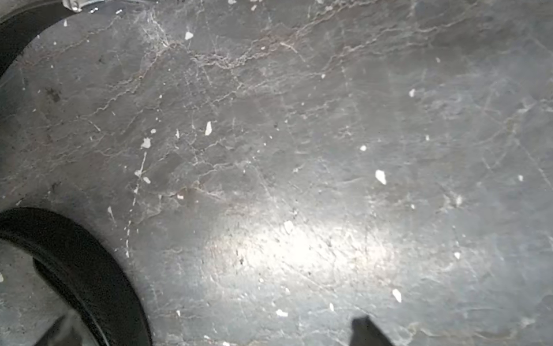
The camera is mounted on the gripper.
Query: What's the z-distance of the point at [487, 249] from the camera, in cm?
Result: It's 19.5 centimeters away.
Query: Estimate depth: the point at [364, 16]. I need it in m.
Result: Somewhere near 0.170 meters.
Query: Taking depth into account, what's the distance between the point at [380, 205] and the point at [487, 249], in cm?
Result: roughly 4.8 centimeters
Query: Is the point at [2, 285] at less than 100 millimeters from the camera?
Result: No.
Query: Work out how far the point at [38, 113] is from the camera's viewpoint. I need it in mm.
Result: It's 212 millimeters away.
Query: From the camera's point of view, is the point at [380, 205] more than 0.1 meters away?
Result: Yes.
